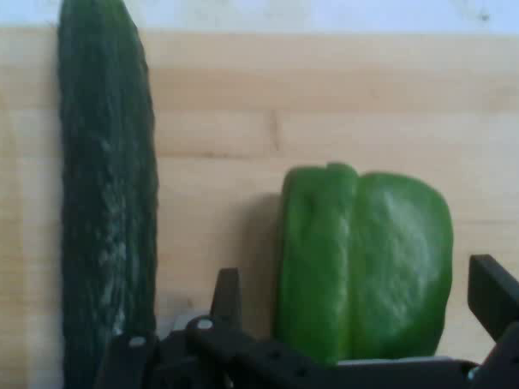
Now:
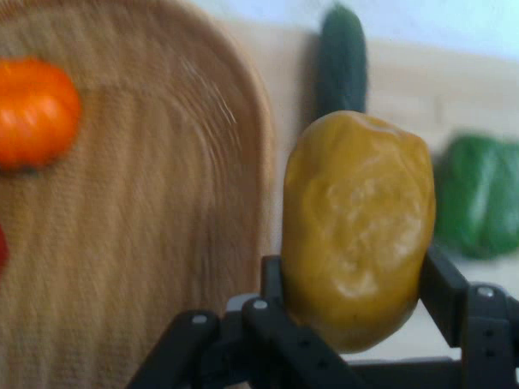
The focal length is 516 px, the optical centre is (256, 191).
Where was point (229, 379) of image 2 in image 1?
moved
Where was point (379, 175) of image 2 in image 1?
out of view
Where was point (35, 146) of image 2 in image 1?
out of view
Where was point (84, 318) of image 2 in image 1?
out of view
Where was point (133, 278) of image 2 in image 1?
out of view
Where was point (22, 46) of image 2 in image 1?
out of view
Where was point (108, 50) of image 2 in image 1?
out of view
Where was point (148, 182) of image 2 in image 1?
out of view
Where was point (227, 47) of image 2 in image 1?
out of view
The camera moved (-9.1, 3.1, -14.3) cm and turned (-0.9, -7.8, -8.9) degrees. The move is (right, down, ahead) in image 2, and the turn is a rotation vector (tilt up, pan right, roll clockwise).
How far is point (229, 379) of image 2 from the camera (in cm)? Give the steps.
In image 1: it moved, so can't triangulate
Depth by eye: about 13.4 cm
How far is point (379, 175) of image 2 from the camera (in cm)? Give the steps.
In image 1: out of view, so can't triangulate
Depth by eye: about 16.1 cm
